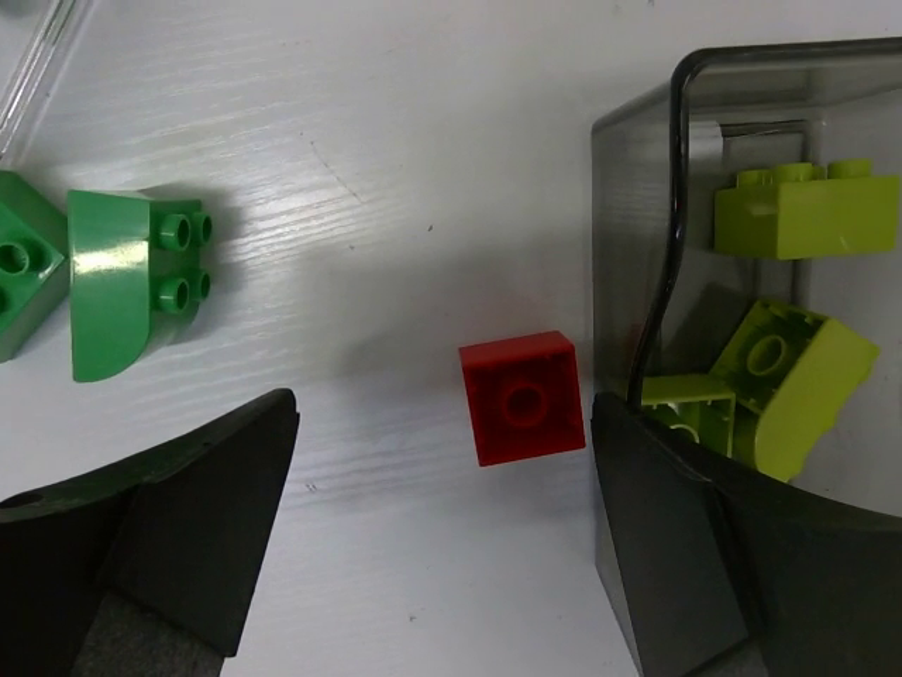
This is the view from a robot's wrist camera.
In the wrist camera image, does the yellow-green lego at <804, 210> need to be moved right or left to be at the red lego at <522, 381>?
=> left
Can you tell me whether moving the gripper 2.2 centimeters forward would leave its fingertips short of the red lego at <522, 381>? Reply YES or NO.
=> NO
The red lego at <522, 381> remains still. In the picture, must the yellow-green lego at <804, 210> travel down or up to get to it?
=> down
